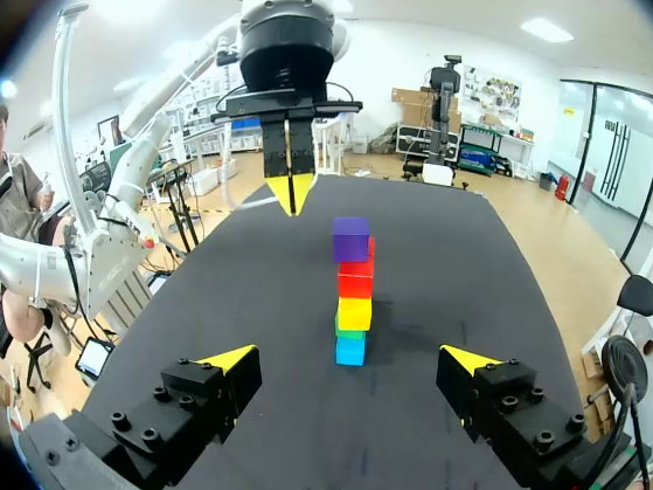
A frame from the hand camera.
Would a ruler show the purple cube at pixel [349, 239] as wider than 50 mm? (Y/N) N
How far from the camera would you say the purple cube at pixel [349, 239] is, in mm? 206
